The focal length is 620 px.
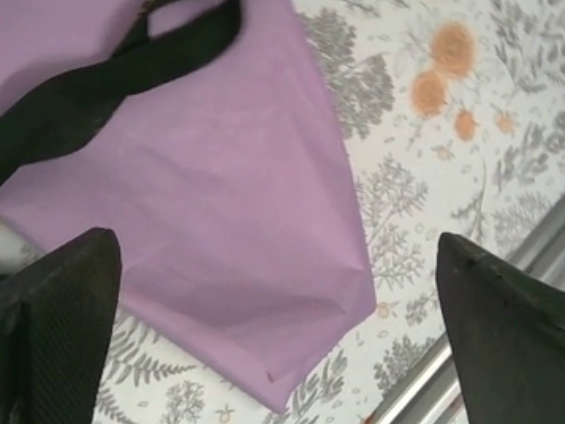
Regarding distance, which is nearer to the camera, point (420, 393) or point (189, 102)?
point (189, 102)

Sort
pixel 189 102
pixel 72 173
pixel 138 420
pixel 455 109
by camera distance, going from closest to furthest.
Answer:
1. pixel 72 173
2. pixel 189 102
3. pixel 138 420
4. pixel 455 109

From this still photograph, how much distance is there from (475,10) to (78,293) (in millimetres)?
412

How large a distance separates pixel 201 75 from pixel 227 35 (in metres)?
0.026

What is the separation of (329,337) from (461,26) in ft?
0.818

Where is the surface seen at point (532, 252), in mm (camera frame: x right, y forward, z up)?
(189, 475, -30)

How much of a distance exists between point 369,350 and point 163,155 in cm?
19.4

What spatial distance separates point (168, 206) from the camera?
307 millimetres

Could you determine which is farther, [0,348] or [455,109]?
[455,109]

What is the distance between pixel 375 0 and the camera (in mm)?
412

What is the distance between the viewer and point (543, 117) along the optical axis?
0.481 meters

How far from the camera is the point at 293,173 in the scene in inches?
13.53

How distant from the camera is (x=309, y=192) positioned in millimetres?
347

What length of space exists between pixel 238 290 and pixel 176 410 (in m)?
0.087

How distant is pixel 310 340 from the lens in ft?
1.132

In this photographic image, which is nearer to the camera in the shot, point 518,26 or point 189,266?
point 189,266

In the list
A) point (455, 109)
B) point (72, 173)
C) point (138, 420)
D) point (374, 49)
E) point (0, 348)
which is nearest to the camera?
point (0, 348)

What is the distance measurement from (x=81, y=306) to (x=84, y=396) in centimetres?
1.8

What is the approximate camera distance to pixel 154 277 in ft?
0.978

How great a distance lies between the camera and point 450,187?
1.444 ft

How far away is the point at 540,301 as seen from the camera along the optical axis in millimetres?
99

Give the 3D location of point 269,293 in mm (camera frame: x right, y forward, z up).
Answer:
(-7, 334, -43)

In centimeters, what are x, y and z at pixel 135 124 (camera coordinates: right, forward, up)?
(-7.3, 30.5, 4.4)
